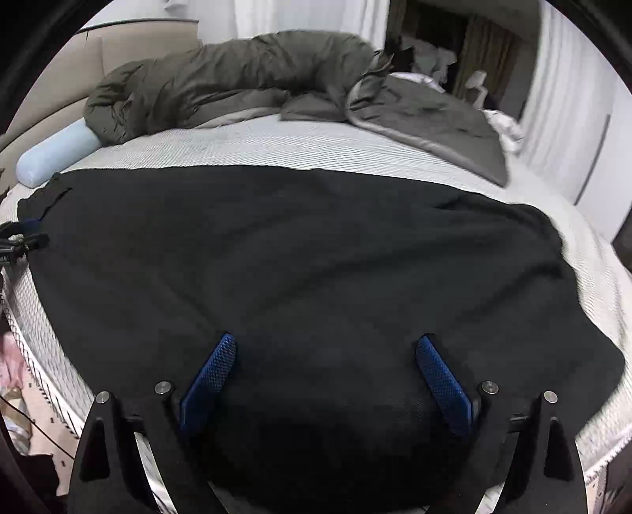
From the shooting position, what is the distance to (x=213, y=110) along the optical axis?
0.577m

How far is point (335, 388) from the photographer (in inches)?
4.36

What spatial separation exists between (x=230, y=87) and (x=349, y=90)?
37.6cm

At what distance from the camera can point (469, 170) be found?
0.409 meters

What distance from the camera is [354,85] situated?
0.548 metres

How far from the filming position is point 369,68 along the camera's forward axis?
1.716 ft

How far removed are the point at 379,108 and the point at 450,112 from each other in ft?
1.044

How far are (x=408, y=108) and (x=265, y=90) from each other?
453mm

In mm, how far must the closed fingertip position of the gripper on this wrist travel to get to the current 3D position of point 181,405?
82

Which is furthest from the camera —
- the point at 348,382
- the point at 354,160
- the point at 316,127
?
the point at 316,127

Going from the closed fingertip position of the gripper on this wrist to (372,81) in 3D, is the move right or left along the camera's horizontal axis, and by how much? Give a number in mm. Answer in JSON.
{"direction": "right", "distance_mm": 153}

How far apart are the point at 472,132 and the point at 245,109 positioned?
2.398ft

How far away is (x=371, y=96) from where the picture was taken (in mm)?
564

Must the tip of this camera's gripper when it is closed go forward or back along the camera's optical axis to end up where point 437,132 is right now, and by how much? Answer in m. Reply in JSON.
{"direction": "forward", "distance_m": 0.352}

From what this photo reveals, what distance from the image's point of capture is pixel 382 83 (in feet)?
1.879

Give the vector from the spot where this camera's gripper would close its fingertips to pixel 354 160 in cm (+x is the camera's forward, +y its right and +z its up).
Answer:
(25.0, 5.6, 22.7)

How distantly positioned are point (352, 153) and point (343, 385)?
406 millimetres

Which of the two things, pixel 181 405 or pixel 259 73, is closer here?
pixel 181 405

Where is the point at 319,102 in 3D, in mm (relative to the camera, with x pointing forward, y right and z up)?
(579, -5, 493)

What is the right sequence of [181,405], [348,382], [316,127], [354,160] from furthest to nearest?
[316,127] → [354,160] → [348,382] → [181,405]

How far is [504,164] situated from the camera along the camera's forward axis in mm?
468

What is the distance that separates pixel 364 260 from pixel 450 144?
0.494 m

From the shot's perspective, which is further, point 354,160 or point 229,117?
point 229,117

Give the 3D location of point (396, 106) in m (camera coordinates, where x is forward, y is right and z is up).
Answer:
(0.587, 0.231, 0.506)

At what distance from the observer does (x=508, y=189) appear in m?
0.378

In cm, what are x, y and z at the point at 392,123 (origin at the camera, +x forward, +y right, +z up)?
(52.1, 18.4, 38.3)

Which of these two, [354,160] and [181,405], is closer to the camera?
[181,405]
